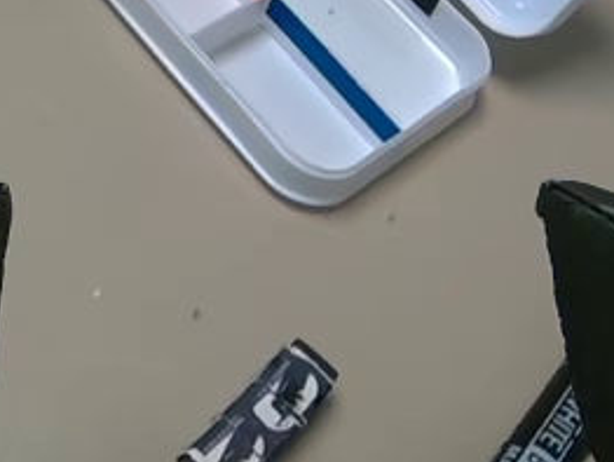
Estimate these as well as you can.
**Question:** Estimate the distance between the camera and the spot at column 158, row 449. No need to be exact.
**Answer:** Estimated at 9 in.

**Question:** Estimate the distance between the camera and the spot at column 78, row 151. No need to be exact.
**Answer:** Estimated at 10 in.

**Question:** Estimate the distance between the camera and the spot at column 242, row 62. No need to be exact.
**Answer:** Estimated at 11 in.

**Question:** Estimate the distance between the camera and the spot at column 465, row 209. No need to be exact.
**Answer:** Estimated at 11 in.

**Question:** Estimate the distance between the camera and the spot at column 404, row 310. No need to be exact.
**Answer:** Estimated at 10 in.

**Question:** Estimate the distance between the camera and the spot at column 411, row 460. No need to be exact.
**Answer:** Estimated at 9 in.

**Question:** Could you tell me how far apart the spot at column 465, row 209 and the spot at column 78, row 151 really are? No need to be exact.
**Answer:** 4 in or so.

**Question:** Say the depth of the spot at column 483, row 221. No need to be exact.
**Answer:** It's 11 in away.

